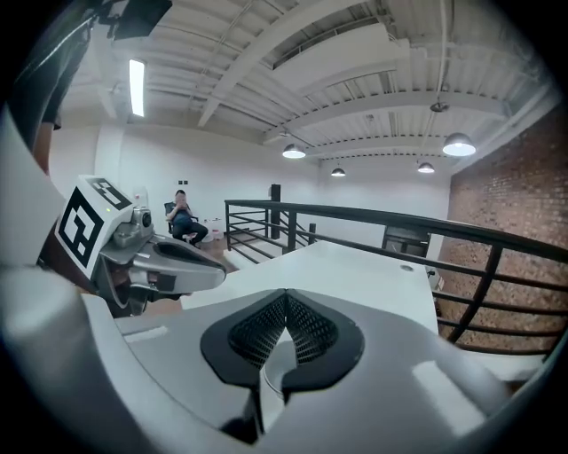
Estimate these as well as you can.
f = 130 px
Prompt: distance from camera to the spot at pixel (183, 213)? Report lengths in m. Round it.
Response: About 2.12 meters.

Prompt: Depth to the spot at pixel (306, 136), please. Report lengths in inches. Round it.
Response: About 156 inches.

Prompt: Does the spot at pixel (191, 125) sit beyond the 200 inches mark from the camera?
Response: No.

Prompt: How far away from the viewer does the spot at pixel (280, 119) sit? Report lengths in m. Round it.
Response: About 3.03 meters.

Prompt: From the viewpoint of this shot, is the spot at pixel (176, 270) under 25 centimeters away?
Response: Yes.

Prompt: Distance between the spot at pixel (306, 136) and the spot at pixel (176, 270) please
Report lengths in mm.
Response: About 4901 millimeters.

